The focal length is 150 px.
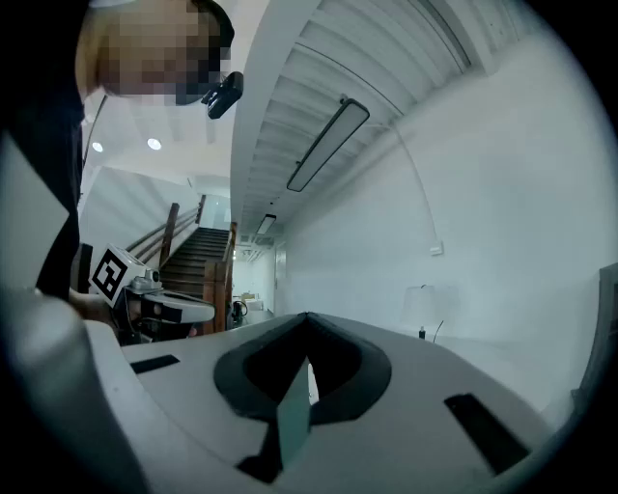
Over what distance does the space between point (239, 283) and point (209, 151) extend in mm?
4241

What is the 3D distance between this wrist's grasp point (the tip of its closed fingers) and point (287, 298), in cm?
334.0

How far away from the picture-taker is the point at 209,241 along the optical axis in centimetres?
370.1

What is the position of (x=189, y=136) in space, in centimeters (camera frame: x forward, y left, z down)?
(176.5, 210.1, -186.4)

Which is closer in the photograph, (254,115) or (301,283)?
(254,115)

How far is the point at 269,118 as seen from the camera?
44.81 inches

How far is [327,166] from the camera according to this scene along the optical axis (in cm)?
184.9

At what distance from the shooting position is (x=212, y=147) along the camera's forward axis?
212.7 centimetres

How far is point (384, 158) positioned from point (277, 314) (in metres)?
4.032

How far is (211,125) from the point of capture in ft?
5.525

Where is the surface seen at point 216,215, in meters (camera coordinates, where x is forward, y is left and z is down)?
(4.638, 3.317, -0.971)

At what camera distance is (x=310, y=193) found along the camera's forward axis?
249.0cm

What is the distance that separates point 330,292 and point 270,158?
6.233 ft

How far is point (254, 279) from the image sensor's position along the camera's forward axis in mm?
5169

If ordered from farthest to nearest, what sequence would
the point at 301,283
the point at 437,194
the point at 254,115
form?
the point at 301,283
the point at 254,115
the point at 437,194

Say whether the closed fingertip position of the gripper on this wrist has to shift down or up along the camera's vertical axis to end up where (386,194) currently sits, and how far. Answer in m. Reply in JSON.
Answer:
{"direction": "up", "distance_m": 0.505}

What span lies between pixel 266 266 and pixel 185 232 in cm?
281.4

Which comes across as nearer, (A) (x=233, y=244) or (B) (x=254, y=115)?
(B) (x=254, y=115)

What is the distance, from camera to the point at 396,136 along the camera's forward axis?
1.119m

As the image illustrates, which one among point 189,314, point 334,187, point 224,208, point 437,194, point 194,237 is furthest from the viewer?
point 224,208

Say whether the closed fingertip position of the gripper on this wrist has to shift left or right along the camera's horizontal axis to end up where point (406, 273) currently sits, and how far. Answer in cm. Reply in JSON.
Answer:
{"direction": "right", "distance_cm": 75.0}

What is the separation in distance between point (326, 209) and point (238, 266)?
429.5 cm

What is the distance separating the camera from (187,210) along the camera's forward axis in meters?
3.315

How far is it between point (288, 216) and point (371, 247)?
245.7 centimetres

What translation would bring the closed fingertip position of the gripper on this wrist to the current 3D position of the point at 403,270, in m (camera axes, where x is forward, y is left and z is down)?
(0.914, -0.740, 0.166)

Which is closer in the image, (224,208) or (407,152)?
(407,152)

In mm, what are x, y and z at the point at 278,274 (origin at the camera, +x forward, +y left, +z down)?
(3931, 866, 879)
